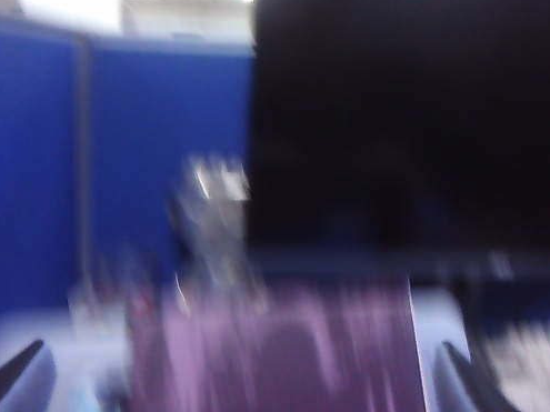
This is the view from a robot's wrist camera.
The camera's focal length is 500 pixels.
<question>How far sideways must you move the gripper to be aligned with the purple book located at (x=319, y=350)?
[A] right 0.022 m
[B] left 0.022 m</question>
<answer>[A]</answer>
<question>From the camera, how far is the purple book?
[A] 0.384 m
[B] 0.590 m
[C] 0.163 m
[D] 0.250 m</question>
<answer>[D]</answer>
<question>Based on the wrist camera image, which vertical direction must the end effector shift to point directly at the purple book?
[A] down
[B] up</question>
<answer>[A]</answer>
